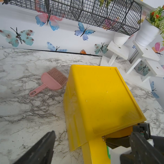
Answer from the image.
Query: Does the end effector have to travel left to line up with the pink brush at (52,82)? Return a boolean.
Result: True
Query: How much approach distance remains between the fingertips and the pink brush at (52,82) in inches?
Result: 14.0
